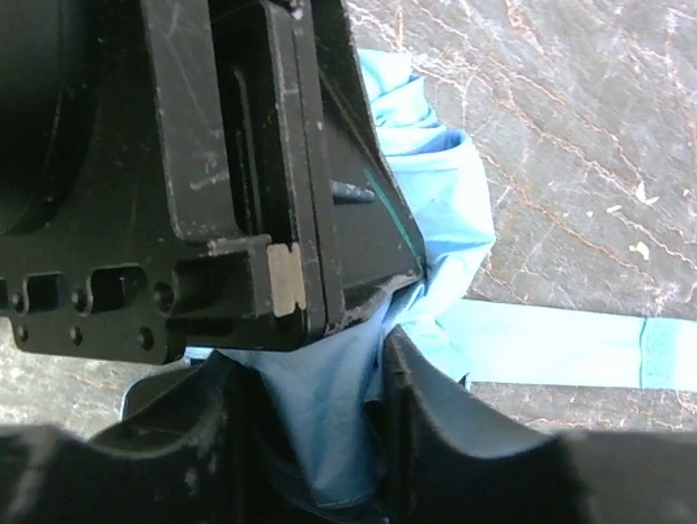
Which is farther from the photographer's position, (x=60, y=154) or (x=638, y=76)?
(x=638, y=76)

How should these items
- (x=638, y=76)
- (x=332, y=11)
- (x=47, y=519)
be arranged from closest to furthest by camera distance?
(x=47, y=519) → (x=332, y=11) → (x=638, y=76)

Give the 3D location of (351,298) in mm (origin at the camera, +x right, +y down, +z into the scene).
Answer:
(1, 7, 99)

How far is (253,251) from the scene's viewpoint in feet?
0.20

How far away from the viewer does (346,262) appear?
0.11m

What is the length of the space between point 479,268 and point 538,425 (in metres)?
0.07

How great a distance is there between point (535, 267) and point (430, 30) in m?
0.10

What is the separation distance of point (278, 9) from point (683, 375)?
240mm

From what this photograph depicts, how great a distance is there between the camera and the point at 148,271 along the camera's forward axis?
2.53 inches

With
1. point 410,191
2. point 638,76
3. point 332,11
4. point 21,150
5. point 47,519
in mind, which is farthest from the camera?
point 638,76

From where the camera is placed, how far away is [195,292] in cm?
6.3

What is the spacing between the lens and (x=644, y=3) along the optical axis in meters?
0.24

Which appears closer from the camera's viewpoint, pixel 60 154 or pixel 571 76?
pixel 60 154

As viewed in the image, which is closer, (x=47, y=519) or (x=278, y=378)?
(x=47, y=519)

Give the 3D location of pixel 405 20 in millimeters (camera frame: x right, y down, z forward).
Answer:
(21, -92, 197)

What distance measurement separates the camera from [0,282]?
0.09 m

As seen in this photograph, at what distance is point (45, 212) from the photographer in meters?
0.07

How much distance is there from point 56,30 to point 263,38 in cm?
2.6

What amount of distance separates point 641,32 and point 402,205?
0.576 feet

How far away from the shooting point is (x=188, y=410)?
0.09 m

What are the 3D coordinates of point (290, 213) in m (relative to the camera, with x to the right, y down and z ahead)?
(-0.008, -0.007, 0.071)

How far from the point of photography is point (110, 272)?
0.07m
